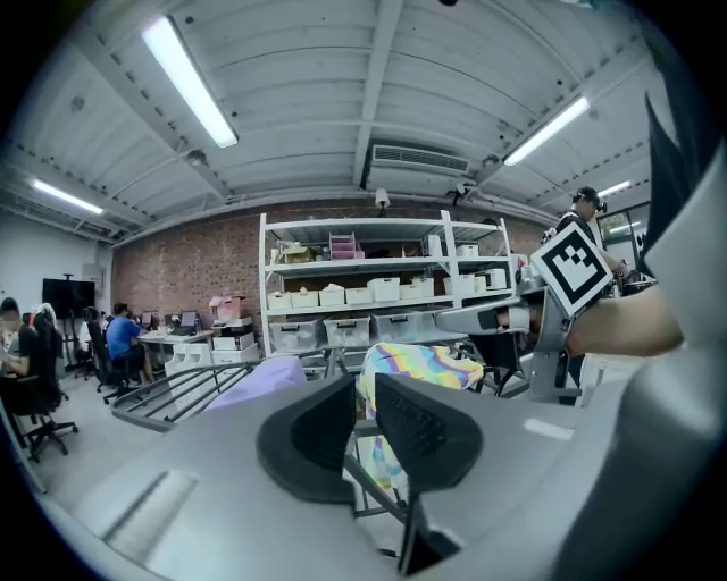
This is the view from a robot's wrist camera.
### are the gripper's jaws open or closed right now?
the gripper looks nearly closed, with just a small gap between its black fingers.

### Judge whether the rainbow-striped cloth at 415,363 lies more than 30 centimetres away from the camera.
yes

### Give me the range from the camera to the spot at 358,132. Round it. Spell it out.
one hundred forty-nine centimetres

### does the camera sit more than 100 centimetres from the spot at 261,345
yes

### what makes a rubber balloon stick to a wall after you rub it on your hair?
static electricity

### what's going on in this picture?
it's a fisheye view from a gripper in a workshop-like office, with cloths on a metal rack in front, white shelves of bins against a brick wall, and a few people around the room.

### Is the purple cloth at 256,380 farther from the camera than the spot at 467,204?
no

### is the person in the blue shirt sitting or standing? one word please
sitting

